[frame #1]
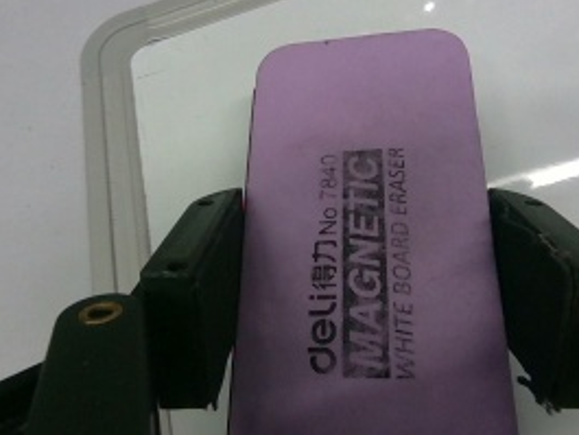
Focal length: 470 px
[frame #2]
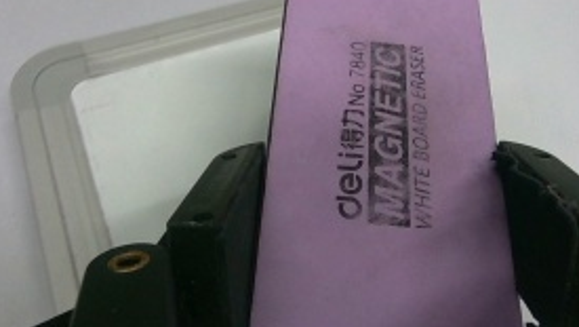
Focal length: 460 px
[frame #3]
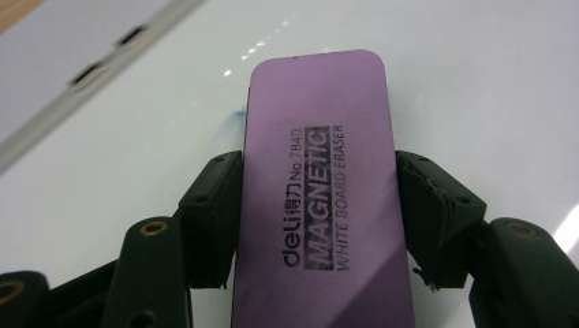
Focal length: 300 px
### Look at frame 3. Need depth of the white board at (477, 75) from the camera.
Close to 13.0 cm.

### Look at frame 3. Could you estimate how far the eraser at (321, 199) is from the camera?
Close to 8.1 cm.

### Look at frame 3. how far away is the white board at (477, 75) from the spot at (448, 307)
It's about 9.8 cm.

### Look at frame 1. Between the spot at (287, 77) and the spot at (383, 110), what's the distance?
roughly 2.2 cm

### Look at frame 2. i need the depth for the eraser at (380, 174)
The eraser at (380, 174) sits about 8.3 cm away.

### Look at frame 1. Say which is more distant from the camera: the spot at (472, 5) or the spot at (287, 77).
The spot at (472, 5) is farther.

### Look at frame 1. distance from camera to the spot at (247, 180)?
Roughly 9.2 cm.

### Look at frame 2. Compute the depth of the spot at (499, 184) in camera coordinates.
Depth: 8.2 cm.

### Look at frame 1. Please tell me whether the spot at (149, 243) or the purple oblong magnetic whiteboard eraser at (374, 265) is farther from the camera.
The spot at (149, 243) sits farther back.

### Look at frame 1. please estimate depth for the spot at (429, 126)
Depth: 8.9 cm.

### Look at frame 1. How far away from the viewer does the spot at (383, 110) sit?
Roughly 9.1 cm from the viewpoint.

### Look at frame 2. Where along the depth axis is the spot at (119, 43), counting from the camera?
About 17.4 cm.

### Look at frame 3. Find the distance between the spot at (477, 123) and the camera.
12.2 cm from the camera.

